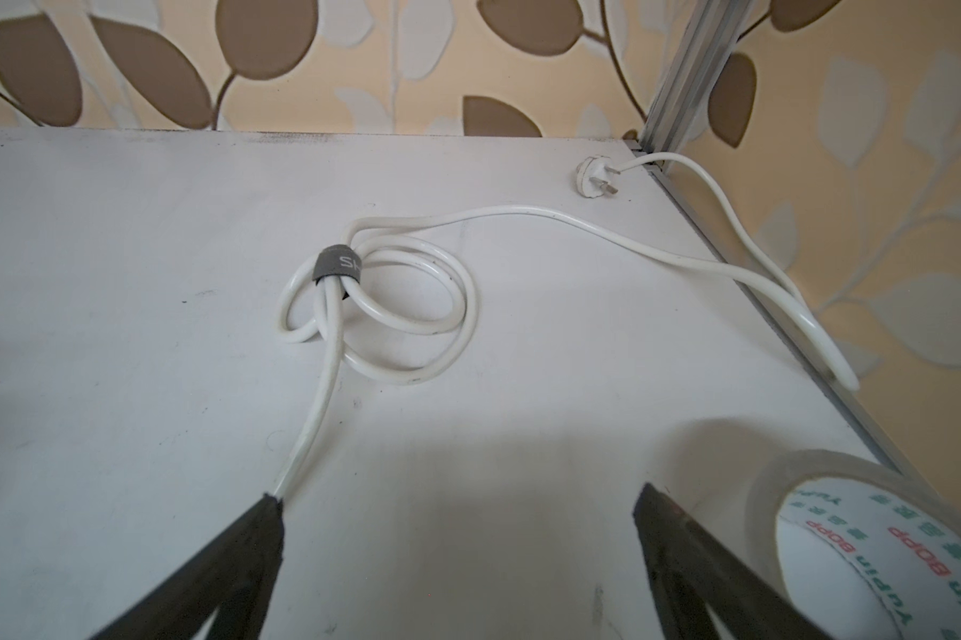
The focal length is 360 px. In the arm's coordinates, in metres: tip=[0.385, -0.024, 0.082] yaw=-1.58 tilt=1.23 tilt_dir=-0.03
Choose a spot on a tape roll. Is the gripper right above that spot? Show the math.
Tape roll: pixel (856, 543)
Spot straight below the gripper: (448, 574)
Offset right in the picture ~ 0.167 m
Offset up in the picture ~ 0.011 m
Picture right, in the arm's axes = (cos(yaw), sin(yaw)) = (cos(-1.58), sin(-1.58)) = (-0.009, -1.000)
Picture up, in the arm's axes = (-sin(yaw), cos(yaw)) = (1.000, -0.009)
Move = offset right * picture right + offset up * picture up = 0.167 * (-0.009, -1.000) + 0.011 * (1.000, -0.009) = (0.009, -0.167) m
Goal = tip + move = (0.385, -0.024) + (0.009, -0.167) = (0.394, -0.191) m
Distance to move = sqrt(0.009**2 + (-0.167)**2) = 0.167 m
Lined up (within 0.02 m)? 0.167 >= 0.02, so no
